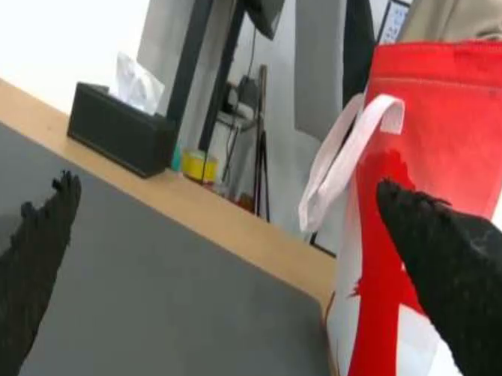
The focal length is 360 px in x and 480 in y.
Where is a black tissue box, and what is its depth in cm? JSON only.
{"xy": [134, 138], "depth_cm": 75.7}
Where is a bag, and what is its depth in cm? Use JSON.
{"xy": [459, 120], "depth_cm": 25.2}
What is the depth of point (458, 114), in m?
0.253
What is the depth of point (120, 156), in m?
0.771
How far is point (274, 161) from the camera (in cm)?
305.9
